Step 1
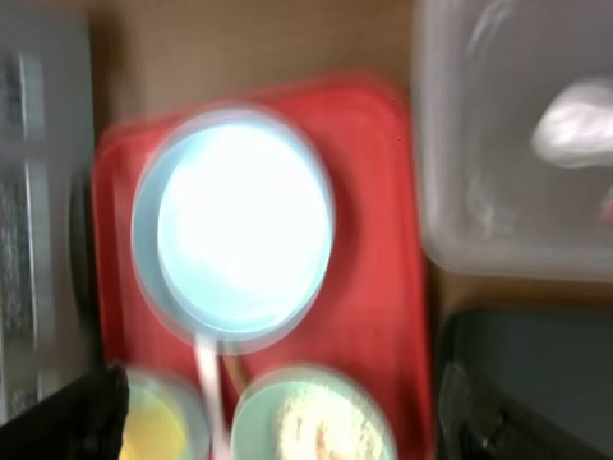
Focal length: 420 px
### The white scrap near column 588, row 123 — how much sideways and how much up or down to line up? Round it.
7in to the right / 1in up

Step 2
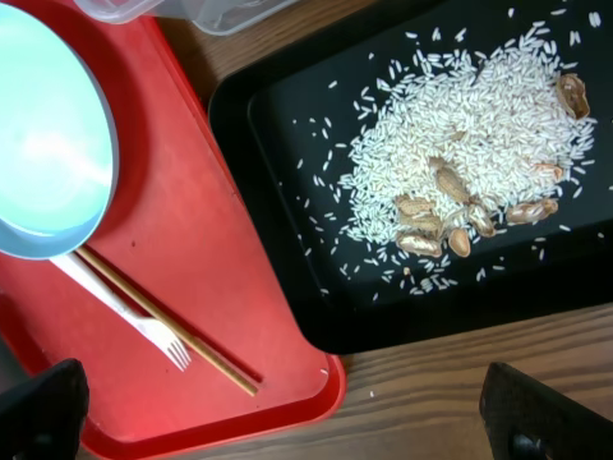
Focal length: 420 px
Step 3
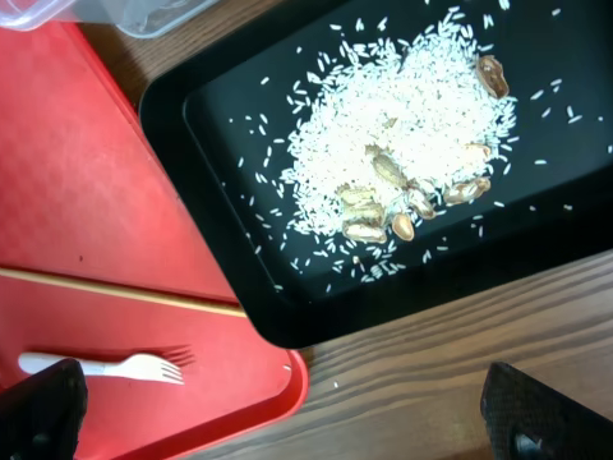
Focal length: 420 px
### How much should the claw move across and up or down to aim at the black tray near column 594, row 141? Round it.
7in to the right / 1in up

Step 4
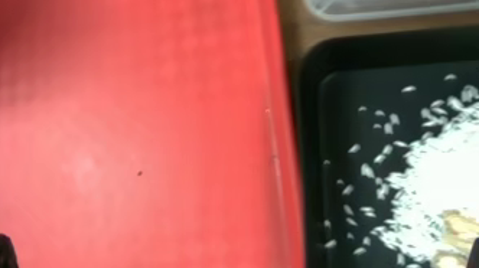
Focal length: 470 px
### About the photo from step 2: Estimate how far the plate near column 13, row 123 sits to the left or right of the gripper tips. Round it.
8in to the left

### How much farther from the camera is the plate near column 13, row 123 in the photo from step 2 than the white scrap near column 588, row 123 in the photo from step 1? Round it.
3in

